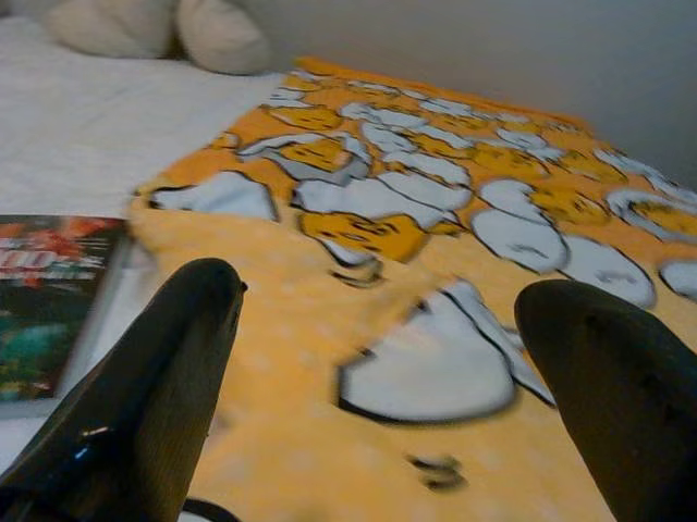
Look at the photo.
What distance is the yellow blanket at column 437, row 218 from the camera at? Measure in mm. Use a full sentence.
Relative to the camera, the yellow blanket at column 437, row 218 sits at a depth of 508mm.
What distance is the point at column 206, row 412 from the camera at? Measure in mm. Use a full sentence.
Relative to the camera, the point at column 206, row 412 sits at a depth of 82mm.
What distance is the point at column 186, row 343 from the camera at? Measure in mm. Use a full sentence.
Relative to the camera, the point at column 186, row 343 sits at a depth of 71mm.
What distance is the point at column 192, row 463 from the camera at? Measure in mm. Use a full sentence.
Relative to the camera, the point at column 192, row 463 sits at a depth of 77mm.
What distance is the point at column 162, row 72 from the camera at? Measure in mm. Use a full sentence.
Relative to the camera, the point at column 162, row 72 sits at a depth of 912mm.
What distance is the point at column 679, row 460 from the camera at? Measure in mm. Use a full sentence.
Relative to the camera, the point at column 679, row 460 sits at a depth of 60mm.
